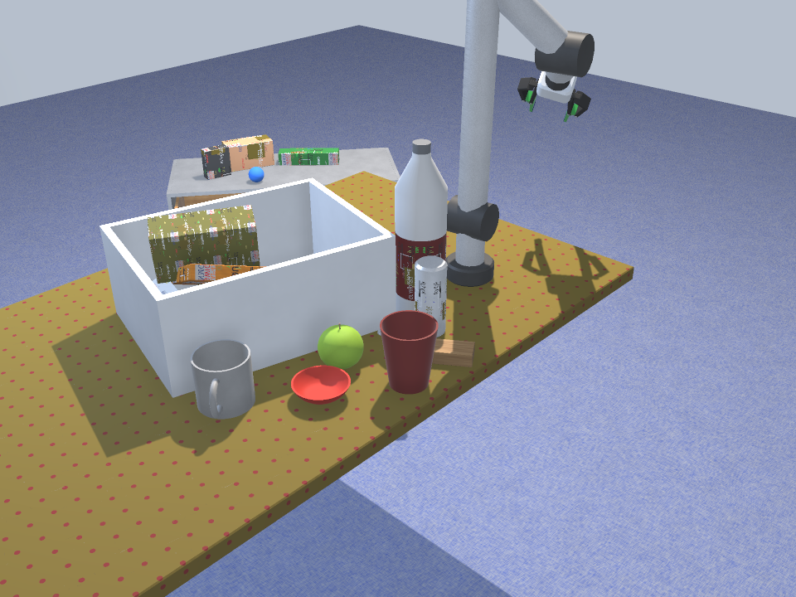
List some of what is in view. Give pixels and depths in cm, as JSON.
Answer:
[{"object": "can", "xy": [431, 288], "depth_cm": 139.1}, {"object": "bottle", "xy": [418, 219], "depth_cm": 139.5}]

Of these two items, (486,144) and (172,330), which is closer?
(172,330)

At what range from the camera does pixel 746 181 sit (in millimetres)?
4266

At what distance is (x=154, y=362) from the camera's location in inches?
53.06

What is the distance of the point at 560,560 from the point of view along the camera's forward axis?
2122 mm

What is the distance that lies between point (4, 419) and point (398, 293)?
25.65 inches

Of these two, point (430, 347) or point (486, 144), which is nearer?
point (430, 347)

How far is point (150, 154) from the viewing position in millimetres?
4628

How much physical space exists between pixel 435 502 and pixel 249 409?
3.753 ft

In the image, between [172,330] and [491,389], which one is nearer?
[172,330]

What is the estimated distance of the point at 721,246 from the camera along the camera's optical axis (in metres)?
3.631

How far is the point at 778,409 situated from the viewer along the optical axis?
265.0 centimetres

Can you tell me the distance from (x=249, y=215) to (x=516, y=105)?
421.2 cm

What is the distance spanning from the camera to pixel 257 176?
7.661 feet

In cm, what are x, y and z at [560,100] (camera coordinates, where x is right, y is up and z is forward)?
(30.2, 36.9, 159.4)

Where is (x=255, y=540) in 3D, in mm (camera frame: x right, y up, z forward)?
(-363, -617, 2184)

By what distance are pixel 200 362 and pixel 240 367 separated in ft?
0.282

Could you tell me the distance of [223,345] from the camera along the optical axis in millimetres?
1290
